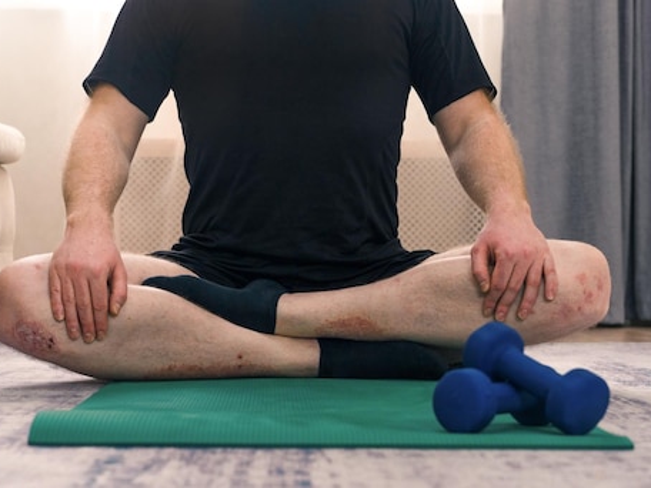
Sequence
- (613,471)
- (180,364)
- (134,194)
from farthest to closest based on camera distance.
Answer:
1. (134,194)
2. (180,364)
3. (613,471)

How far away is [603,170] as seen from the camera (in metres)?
2.74

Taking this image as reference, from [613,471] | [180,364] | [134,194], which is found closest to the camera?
[613,471]

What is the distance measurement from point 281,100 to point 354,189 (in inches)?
6.8

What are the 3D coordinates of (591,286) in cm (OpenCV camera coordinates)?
(36, 6, 133)

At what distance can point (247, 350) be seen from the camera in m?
1.31

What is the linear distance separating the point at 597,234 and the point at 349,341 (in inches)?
62.5

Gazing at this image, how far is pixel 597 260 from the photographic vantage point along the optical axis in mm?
1347

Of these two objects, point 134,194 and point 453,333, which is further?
point 134,194

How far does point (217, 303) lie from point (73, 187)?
0.82 feet

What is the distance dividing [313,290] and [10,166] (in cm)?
163

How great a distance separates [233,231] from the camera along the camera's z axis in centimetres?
144

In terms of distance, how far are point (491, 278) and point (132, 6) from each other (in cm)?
70

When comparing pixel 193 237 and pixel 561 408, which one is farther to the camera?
pixel 193 237

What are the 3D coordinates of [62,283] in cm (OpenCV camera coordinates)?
(-33, 5, 121)

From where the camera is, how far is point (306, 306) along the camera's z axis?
1327 millimetres

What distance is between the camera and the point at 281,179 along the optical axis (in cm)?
143

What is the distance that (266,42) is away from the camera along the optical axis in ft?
4.87

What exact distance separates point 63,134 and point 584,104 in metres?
1.48

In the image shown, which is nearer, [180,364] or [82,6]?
[180,364]

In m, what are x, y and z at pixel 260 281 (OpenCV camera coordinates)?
(-0.09, 0.05, 1.37)

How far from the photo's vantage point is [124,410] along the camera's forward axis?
0.97 m

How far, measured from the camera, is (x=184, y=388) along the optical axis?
1.19 metres
